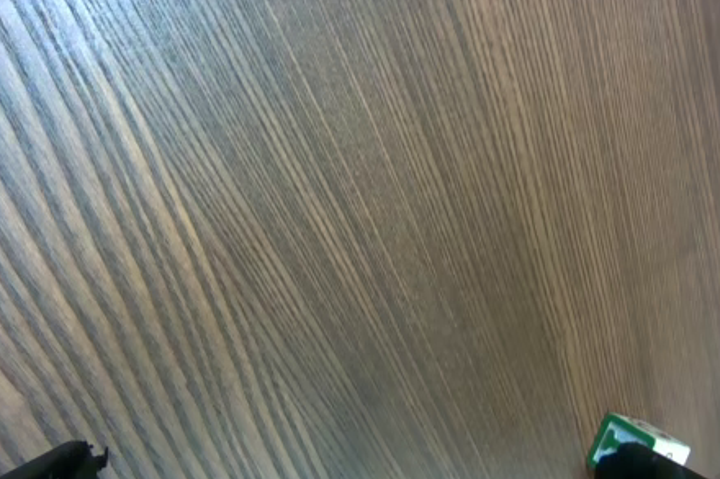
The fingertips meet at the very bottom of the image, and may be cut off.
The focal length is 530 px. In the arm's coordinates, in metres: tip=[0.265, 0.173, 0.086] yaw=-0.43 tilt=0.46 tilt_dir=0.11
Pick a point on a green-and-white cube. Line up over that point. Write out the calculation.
Green-and-white cube: pixel (622, 429)
Going straight down, the gripper lands at: (243, 318)
Error right in the image ~ 0.186 m
Error up in the image ~ -0.077 m
Image right, in the arm's axes = (cos(yaw), sin(yaw)) = (cos(-0.43), sin(-0.43)) = (0.909, -0.417)
Image up, in the arm's axes = (-sin(yaw), cos(yaw)) = (0.417, 0.909)
Move = error right * image right + error up * image up = 0.186 * (0.909, -0.417) + (-0.077) * (0.417, 0.909) = (0.137, -0.148) m
Target = tip + move = (0.265, 0.173) + (0.137, -0.148) = (0.402, 0.025) m
Distance to move = sqrt(0.137**2 + (-0.148)**2) = 0.202 m
Lined up to begin with (within 0.02 m)? 0.202 >= 0.02, so no
